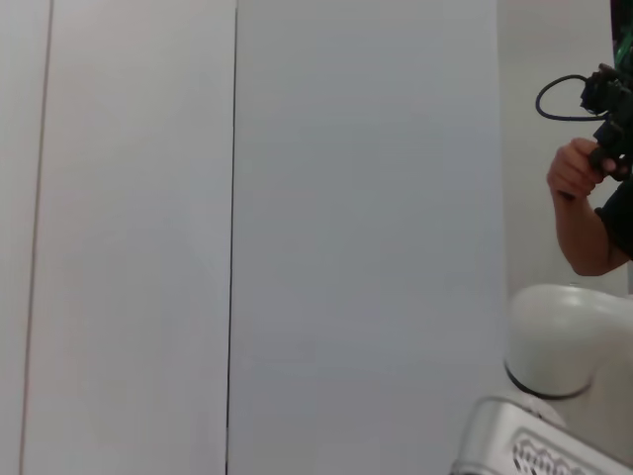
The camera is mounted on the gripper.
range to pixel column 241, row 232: 820 millimetres.
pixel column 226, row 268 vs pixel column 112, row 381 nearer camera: Pixel column 112, row 381.
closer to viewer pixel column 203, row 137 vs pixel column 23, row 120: Pixel column 23, row 120.
